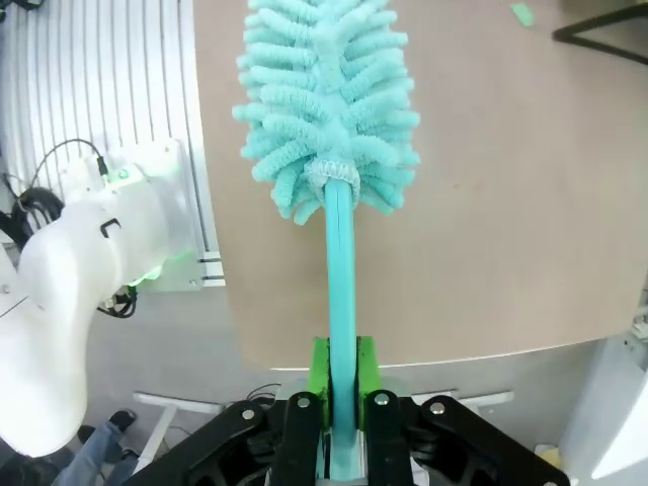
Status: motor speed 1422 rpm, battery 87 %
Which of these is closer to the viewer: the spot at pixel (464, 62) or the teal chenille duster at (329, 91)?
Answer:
teal chenille duster at (329, 91)
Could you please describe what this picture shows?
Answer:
A gripper with green fingertips holds a fluffy teal duster over a plain brown tabletop, with a white robot arm to the left and part of a person's legs and shoes at the lower left.
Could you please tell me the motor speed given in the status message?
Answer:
The motor speed is 1422 rpm.
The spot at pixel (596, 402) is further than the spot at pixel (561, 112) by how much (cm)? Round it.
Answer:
101
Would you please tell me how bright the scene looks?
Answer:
Brightly lit
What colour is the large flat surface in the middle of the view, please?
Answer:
Light brown
